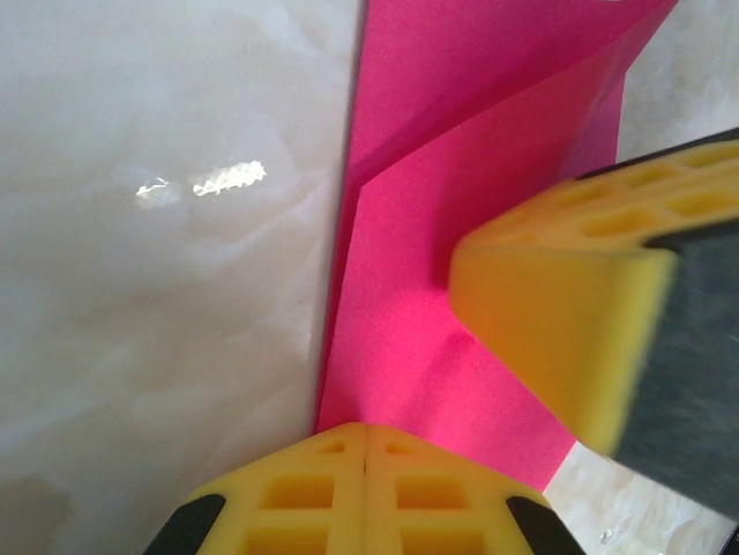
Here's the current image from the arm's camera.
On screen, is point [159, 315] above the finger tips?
yes
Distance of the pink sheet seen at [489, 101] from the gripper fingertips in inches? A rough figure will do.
roughly 3 in
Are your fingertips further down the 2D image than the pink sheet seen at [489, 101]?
yes
